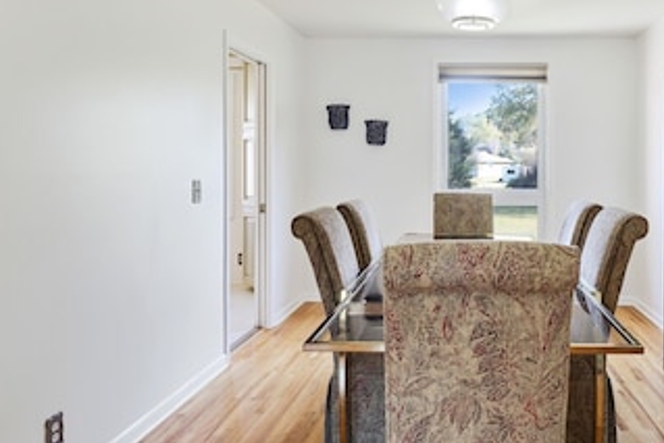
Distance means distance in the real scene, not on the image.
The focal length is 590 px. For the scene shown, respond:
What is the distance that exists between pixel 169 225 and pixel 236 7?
5.13 feet

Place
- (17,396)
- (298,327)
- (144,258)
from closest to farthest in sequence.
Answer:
1. (17,396)
2. (144,258)
3. (298,327)

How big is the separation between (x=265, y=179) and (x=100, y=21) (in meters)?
2.17

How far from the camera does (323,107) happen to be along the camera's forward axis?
5.34 m

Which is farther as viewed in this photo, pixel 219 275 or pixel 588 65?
pixel 588 65

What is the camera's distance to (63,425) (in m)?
2.43

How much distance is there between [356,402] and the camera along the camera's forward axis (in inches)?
95.0

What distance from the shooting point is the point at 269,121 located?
458cm

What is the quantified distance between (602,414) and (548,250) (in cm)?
122

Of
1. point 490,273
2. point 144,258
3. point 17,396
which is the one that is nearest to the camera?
point 490,273

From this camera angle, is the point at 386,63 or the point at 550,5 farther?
the point at 386,63

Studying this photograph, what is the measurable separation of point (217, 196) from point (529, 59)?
9.65 ft

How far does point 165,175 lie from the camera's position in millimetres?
3133

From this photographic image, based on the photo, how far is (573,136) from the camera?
15.9ft

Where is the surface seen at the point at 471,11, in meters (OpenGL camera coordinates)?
(0.67, 1.01, -2.70)

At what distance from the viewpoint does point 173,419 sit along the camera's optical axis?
3.15m

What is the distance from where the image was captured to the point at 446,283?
1.31 metres

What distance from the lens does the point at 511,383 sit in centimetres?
137

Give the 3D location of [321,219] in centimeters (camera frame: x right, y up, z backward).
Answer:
(-2, 1, -242)

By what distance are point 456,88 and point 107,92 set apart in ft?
10.8

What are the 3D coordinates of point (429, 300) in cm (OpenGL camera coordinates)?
(23, -18, -136)

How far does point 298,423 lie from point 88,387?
932mm
